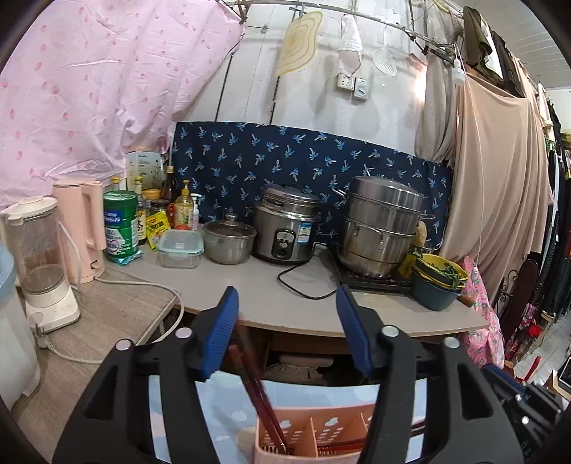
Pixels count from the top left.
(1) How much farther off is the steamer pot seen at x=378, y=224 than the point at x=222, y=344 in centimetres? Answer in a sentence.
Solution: The steamer pot seen at x=378, y=224 is more remote from the camera than the point at x=222, y=344 by 56 cm.
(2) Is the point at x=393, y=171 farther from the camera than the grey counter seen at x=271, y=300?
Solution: yes
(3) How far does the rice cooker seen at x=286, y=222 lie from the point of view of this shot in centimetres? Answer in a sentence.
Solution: The distance between the lens and the rice cooker seen at x=286, y=222 is 73 cm.
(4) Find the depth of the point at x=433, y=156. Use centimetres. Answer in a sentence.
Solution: Relative to the camera, the point at x=433, y=156 sits at a depth of 94 cm.
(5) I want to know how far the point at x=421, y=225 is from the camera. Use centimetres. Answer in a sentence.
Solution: Measured from the camera, the point at x=421, y=225 is 79 cm away.
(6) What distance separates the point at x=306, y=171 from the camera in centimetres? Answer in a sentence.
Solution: In this image, the depth of the point at x=306, y=171 is roughly 96 cm.
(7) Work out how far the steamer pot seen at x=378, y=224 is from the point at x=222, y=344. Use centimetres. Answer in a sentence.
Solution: Going straight from the steamer pot seen at x=378, y=224 to the point at x=222, y=344 covers 64 cm.
